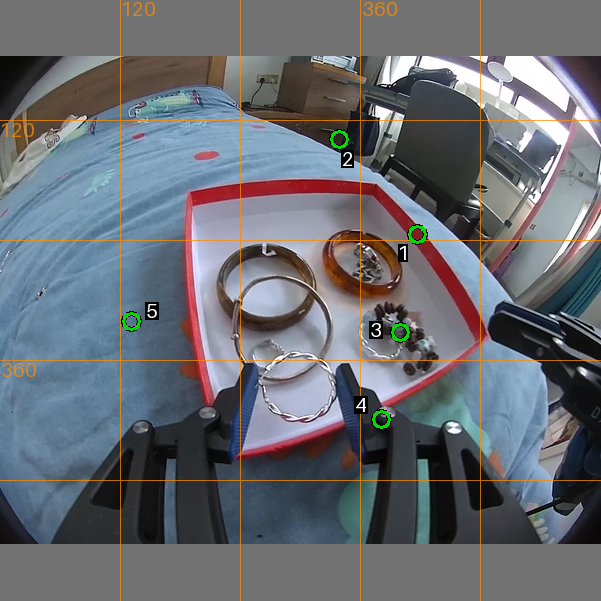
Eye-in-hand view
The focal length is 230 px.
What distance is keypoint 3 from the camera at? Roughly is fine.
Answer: 0.16 meters
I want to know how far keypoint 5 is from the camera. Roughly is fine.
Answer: 0.13 meters
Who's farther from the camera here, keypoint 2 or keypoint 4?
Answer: keypoint 2
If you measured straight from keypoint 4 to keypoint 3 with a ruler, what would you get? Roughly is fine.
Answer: 0.10 meters
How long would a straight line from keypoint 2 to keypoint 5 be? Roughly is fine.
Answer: 1.86 meters
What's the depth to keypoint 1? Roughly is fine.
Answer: 0.20 meters
